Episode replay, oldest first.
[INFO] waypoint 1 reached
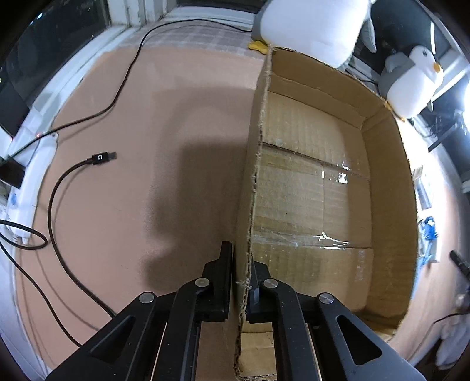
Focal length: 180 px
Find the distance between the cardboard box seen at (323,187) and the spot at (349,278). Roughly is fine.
4 inches.
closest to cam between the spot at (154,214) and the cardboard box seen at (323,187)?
The spot at (154,214).
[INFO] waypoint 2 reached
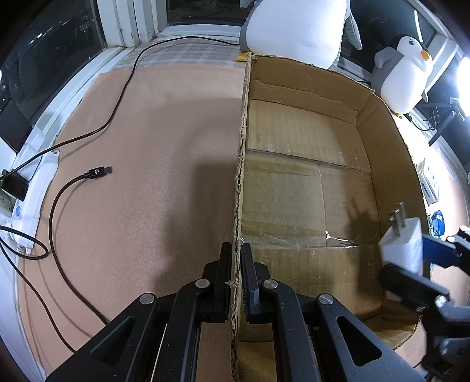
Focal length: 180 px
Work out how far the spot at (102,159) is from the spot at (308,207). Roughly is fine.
8 inches.
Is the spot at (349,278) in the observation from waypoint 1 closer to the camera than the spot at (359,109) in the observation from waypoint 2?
Yep.
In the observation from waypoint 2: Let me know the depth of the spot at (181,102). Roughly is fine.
7 inches.
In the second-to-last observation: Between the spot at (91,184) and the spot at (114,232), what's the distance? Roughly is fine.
2 inches.
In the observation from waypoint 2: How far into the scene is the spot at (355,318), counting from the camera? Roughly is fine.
2 inches.
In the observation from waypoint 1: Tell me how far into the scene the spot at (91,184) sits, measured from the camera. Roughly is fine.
5 inches.
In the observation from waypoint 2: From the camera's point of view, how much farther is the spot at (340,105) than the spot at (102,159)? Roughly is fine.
1 inch.
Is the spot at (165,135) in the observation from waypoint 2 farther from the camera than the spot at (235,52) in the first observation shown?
Nope.
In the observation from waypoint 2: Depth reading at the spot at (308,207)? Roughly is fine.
6 inches.
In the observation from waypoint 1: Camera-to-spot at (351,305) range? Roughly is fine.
5 inches.
